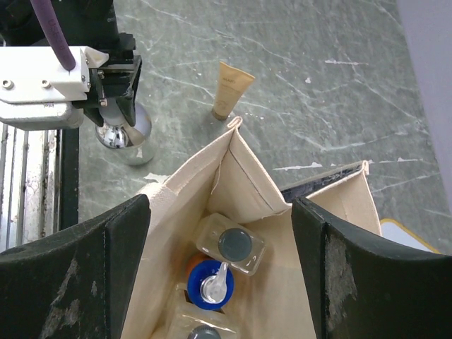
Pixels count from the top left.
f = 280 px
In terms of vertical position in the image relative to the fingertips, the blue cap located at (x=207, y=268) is further down.
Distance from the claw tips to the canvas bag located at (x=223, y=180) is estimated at 12 cm.
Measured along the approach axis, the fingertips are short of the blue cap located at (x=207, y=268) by 3 cm.
